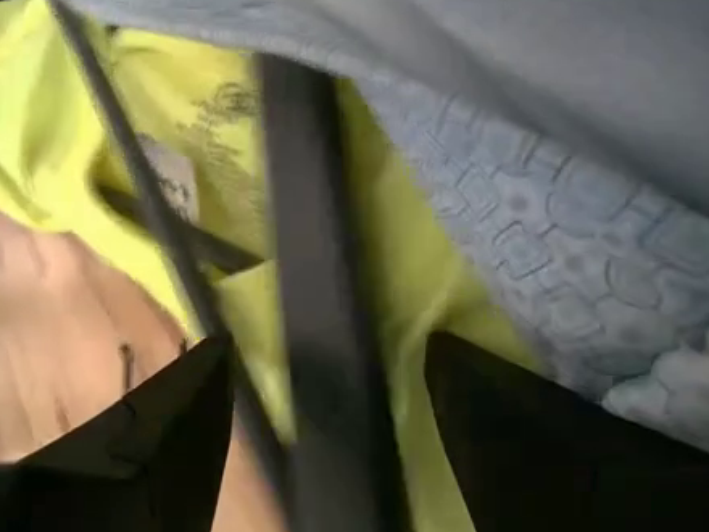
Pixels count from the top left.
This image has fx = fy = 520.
Operator: Report the point-to-point distance between the point at (145, 73) and the point at (228, 112). Answer in cm. Round it. Number only.
Robot: 5
Operator: Guess how far the point at (7, 274) is from the lens. Answer in cm. Round it. Number only.
Robot: 33
Operator: Give me the depth of the point at (153, 89). Answer in cm. Round it. Number only.
Robot: 18
